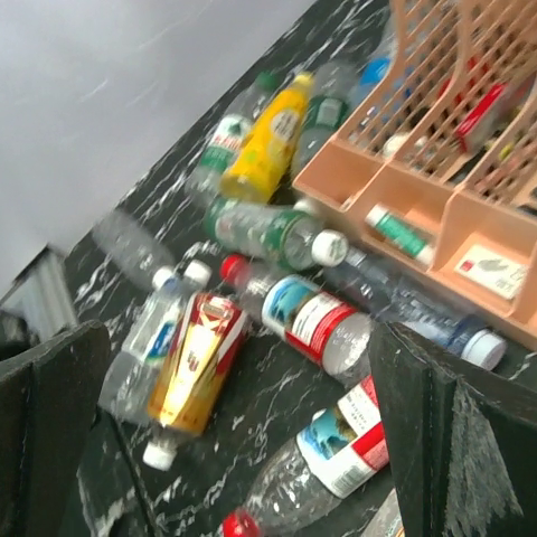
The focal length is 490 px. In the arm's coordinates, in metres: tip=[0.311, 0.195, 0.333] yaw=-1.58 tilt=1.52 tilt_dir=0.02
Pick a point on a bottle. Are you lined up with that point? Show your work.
Bottle: at (318, 323)
Spot straight below the gripper: (464, 501)
Error right in the image ≈ -0.077 m
Error up in the image ≈ 0.148 m
Image right, in the arm's axes = (cos(yaw), sin(yaw)) = (cos(-1.58), sin(-1.58)) = (-0.009, -1.000)
Image up, in the arm's axes = (-sin(yaw), cos(yaw)) = (1.000, -0.009)
Move = error right × image right + error up × image up = -0.077 × (-0.009, -1.000) + 0.148 × (1.000, -0.009) = (0.149, 0.076) m
Target = tip + move = (0.311, 0.195) + (0.149, 0.076) = (0.460, 0.271) m
Length of the move = √(0.149² + 0.076²) = 0.167 m
Lined up (within 0.02 m)? 0.167 ≥ 0.02, so no
